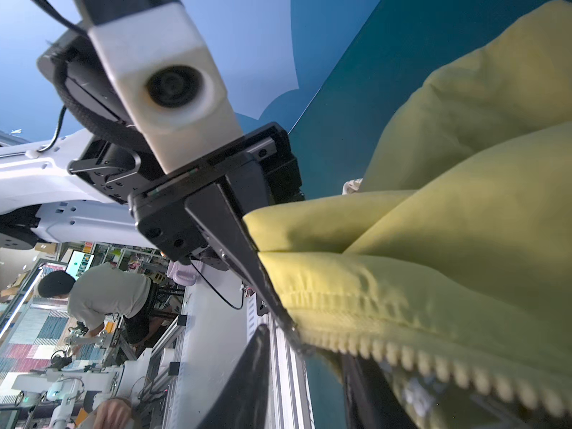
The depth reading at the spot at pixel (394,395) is 6.2 centimeters.
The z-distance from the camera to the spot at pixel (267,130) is 14.9 centimeters.
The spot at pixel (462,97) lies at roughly 18.8 centimeters from the camera.
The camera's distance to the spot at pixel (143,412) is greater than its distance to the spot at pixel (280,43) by 35.5 centimeters.
